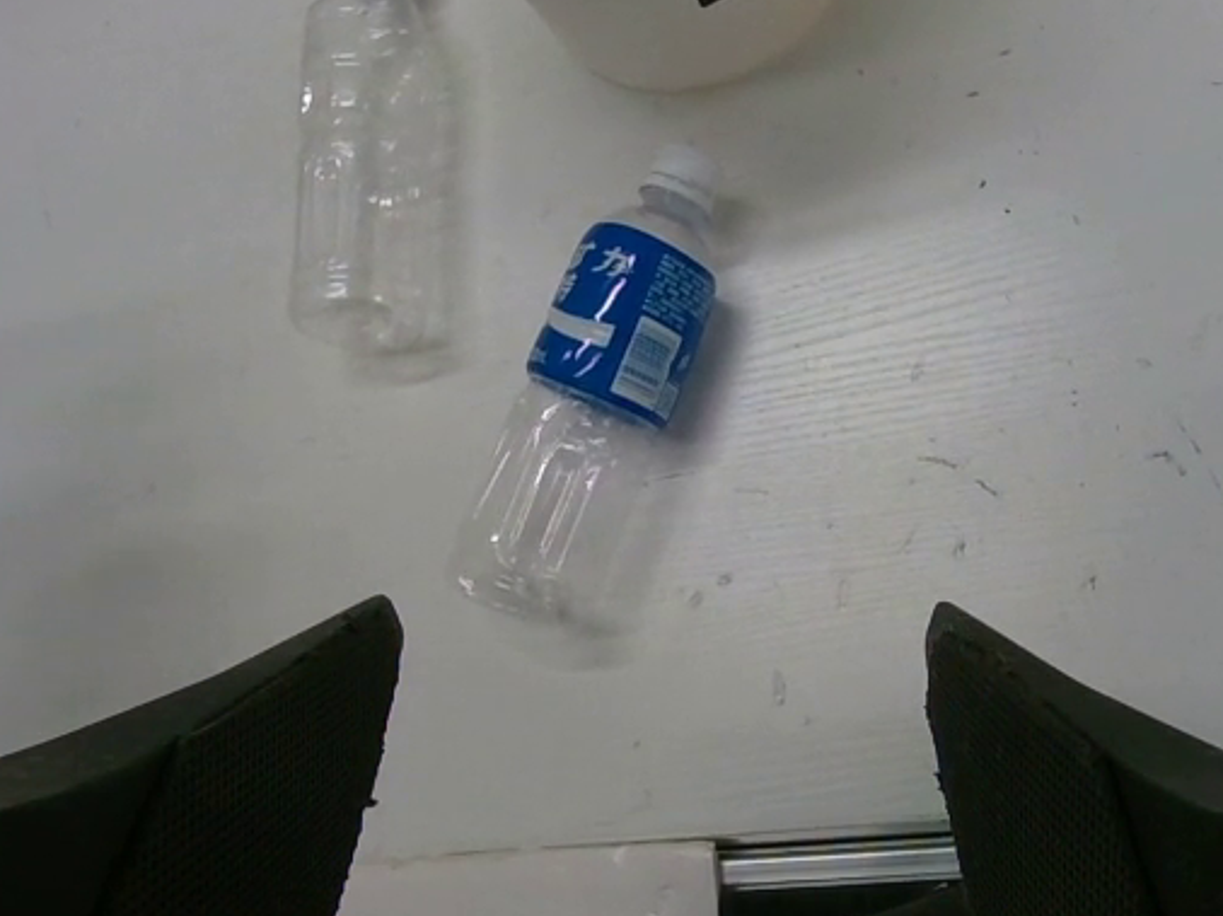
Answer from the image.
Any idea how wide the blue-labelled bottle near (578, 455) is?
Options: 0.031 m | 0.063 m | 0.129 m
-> 0.063 m
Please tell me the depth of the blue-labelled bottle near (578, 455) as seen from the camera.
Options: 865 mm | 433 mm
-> 433 mm
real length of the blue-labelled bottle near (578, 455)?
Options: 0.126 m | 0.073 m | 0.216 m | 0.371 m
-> 0.216 m
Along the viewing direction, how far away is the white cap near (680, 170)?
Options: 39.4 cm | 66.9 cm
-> 39.4 cm
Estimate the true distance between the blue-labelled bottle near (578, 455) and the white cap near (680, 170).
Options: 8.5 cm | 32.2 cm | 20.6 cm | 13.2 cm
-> 13.2 cm
